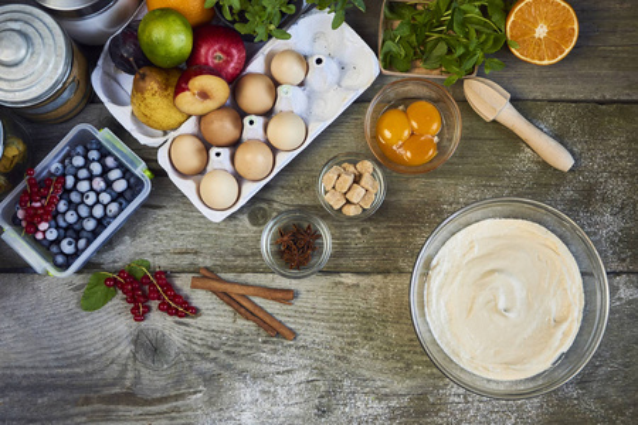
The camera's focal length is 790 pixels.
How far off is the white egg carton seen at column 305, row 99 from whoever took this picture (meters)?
roughly 0.836 meters
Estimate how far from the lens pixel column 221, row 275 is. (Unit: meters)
roughly 0.868 meters
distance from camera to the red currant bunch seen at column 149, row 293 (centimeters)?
roughly 85.1 centimeters
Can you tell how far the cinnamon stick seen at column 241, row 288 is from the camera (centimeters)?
roughly 85.4 centimeters
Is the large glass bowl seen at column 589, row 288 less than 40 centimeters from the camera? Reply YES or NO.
NO
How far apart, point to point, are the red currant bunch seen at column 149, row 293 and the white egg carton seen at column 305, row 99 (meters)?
roughly 0.269 meters
